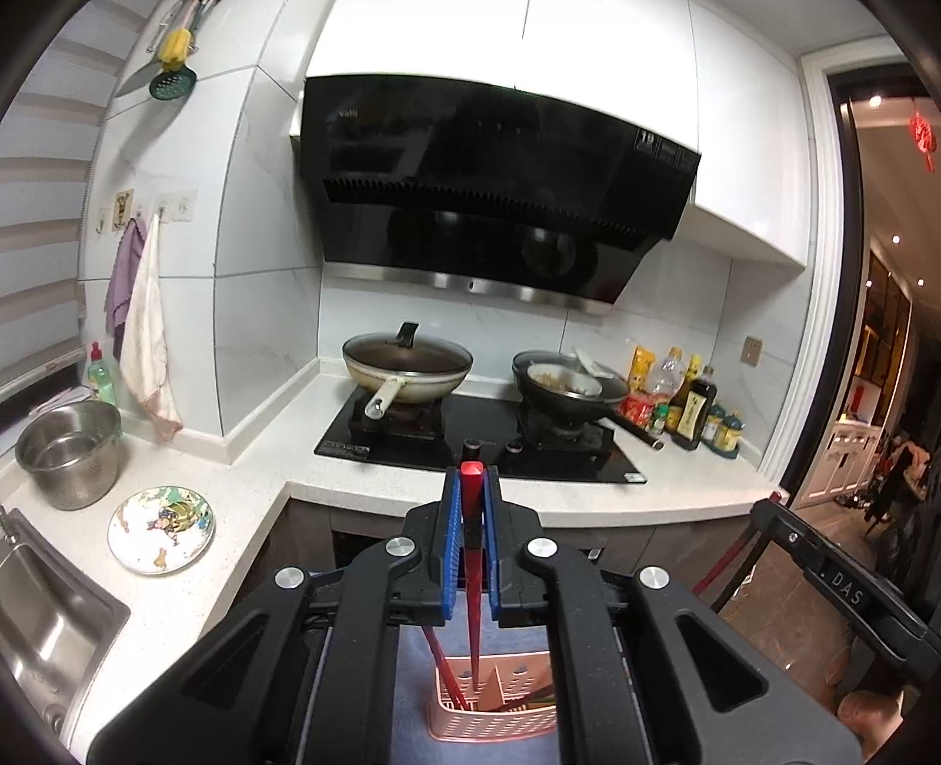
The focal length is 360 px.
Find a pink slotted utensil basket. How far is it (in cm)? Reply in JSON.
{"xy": [517, 678], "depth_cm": 29.6}
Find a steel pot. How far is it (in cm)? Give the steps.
Pixel: (406, 368)
Endpoints: (399, 331), (423, 402)
Size in pixels = sqrt((423 - 399)^2 + (402 - 331)^2) = 75 px
True size ≈ 17.4 cm
Distance = focal length * true size / size in pixels = 360 * 17.4 / 75 = 83.5 cm
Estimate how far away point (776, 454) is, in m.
0.810
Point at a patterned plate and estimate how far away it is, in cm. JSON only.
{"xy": [181, 535], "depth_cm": 37.8}
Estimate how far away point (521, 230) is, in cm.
88.5
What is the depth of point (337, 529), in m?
0.654
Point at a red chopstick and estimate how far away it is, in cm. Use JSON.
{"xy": [471, 471], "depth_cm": 11.8}
